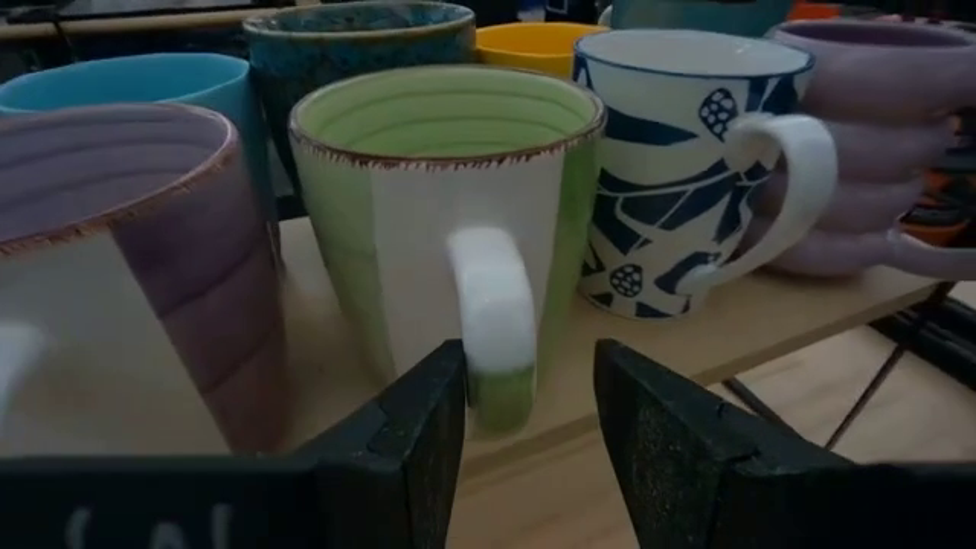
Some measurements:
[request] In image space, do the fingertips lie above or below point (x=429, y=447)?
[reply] The fingertips appear above point (x=429, y=447) in the shot.
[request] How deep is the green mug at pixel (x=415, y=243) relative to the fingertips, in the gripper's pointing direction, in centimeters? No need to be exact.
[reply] 2cm.
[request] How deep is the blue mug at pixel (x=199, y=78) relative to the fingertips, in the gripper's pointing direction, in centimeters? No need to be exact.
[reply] 14cm.
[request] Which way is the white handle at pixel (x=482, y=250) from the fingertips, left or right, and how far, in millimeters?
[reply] 12mm to the left to line up with the white handle at pixel (x=482, y=250).
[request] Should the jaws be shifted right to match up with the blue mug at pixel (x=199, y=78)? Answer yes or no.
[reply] No
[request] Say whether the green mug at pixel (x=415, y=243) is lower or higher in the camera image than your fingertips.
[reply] The green mug at pixel (x=415, y=243) is higher in the camera image.
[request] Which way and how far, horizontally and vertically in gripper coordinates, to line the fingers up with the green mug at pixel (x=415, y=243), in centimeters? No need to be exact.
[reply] In the gripper's own frame, pointing the fingers straight at the green mug at pixel (x=415, y=243) calls for a shift of 3cm to the left and 2cm up.
